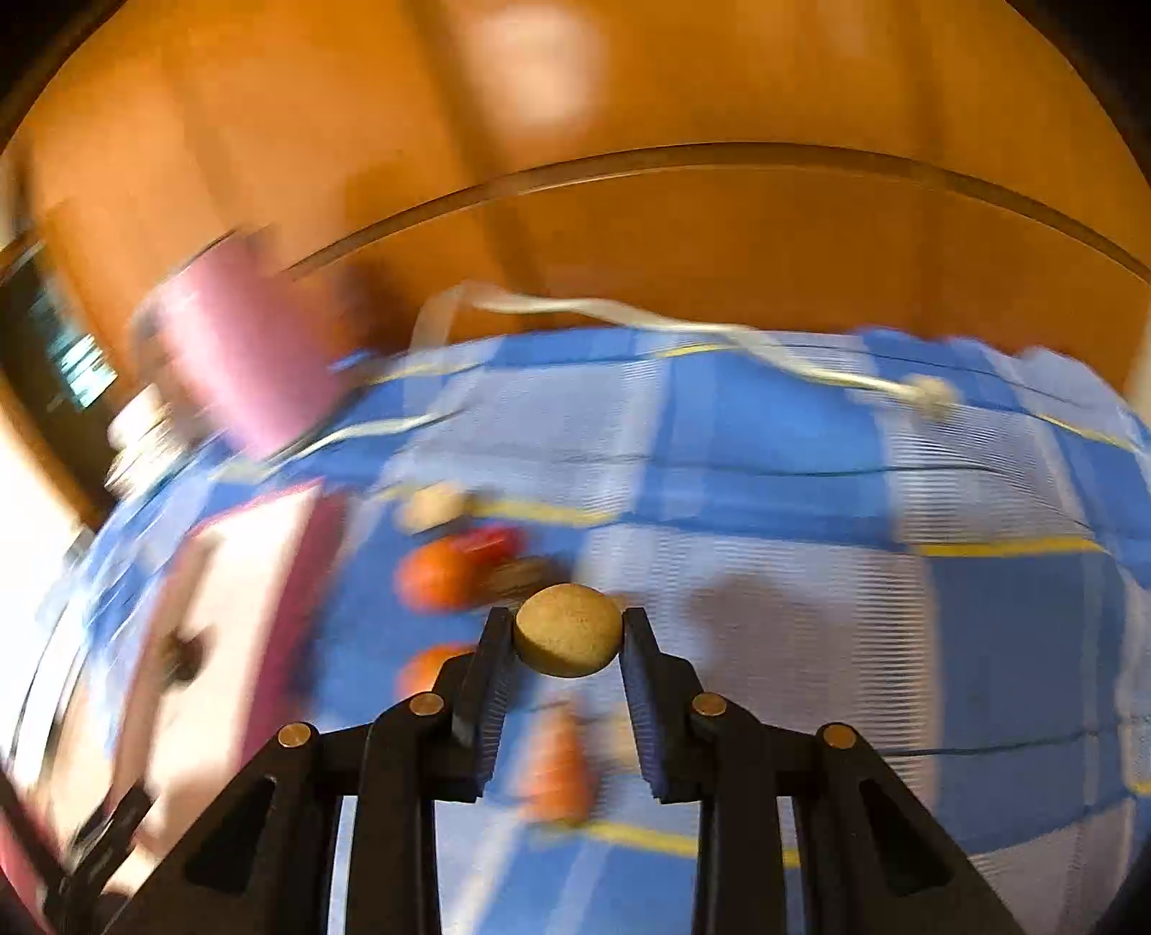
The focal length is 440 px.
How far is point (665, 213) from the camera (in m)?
0.31
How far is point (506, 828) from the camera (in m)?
0.15
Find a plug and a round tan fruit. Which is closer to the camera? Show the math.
Plug: pixel (932, 392), depth ≈ 21.6 cm
Round tan fruit: pixel (567, 630), depth ≈ 11.1 cm
Comparison: 11.1 < 21.6
Closer to the camera: round tan fruit
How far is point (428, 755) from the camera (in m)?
0.07
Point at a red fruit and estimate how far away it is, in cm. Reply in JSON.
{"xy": [497, 540], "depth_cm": 23.0}
